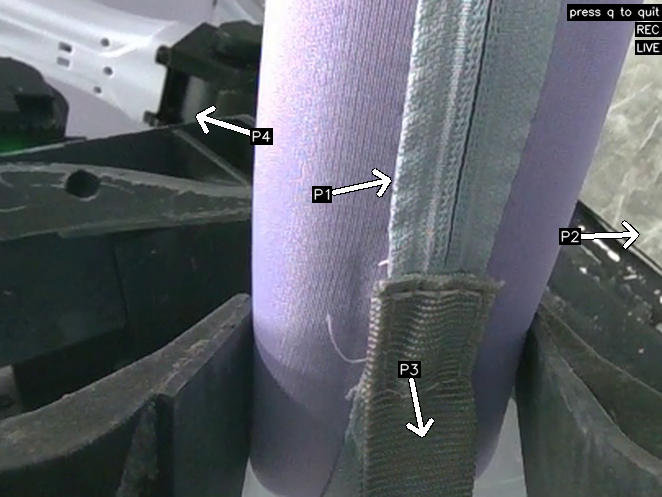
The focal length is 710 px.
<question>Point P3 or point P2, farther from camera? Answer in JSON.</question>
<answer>{"answer": "point P2"}</answer>
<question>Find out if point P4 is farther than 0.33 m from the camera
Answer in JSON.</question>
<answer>{"answer": true}</answer>
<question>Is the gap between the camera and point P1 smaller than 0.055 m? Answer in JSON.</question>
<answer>{"answer": false}</answer>
